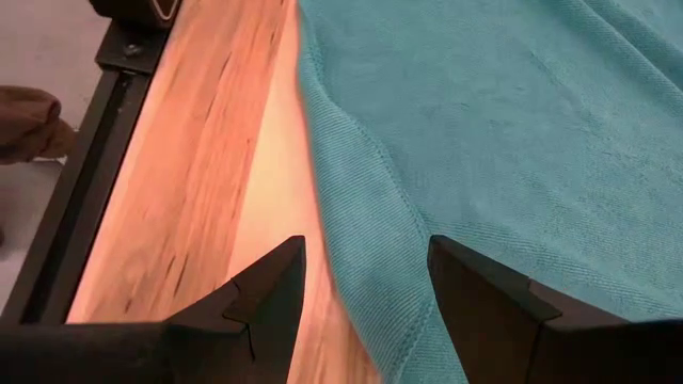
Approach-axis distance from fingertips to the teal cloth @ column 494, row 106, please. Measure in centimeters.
9.4
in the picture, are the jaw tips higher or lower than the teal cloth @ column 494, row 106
lower
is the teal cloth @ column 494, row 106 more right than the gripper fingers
yes
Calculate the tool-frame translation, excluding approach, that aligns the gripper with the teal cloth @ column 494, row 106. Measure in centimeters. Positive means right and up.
7.2, 3.5
